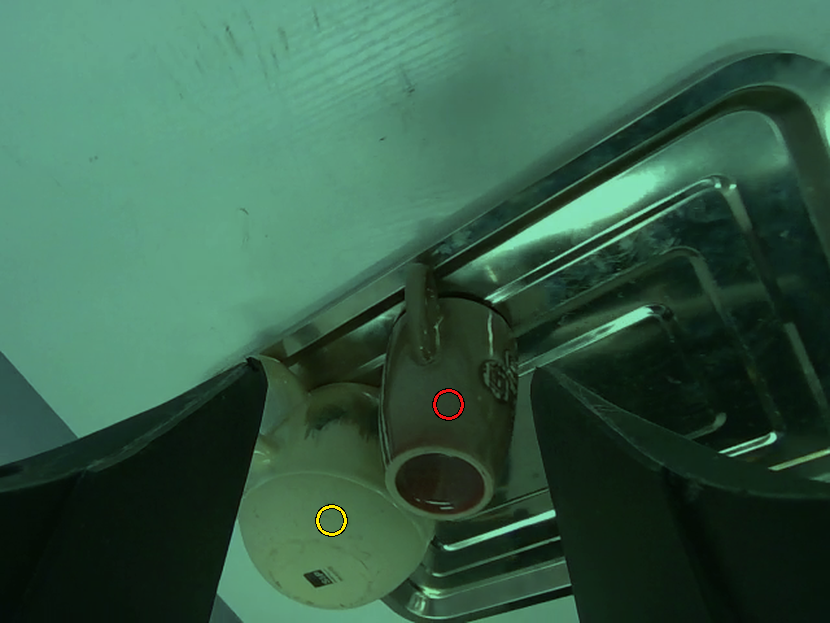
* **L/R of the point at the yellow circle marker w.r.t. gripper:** left
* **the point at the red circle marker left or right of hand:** right
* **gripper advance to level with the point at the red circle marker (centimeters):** 1.7
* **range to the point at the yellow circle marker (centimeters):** 21.7
